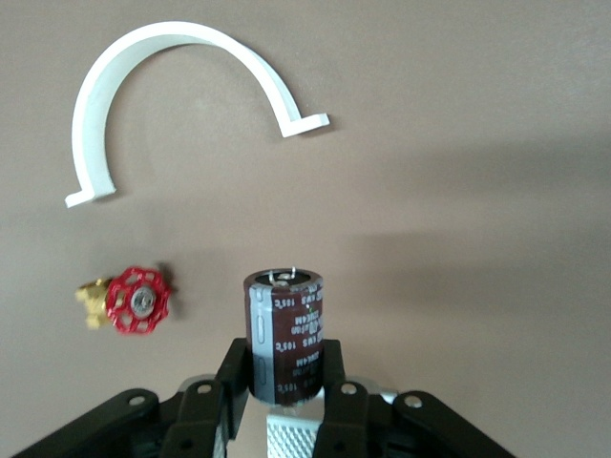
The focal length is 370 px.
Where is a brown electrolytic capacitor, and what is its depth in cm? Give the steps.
Location: (284, 329)
Edges: (283, 268), (283, 405)
Apparent span = 405 - 268 = 137 px
Physical span ≈ 5.0 cm
Depth = focal length * physical span / apparent span = 370 * 5.0 / 137 = 13.5 cm
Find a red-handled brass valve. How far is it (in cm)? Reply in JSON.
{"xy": [134, 301], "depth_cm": 26.4}
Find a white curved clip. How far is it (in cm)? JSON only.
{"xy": [163, 36], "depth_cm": 23.1}
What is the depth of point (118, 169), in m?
0.280
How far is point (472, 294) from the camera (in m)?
0.256
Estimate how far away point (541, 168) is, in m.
0.229
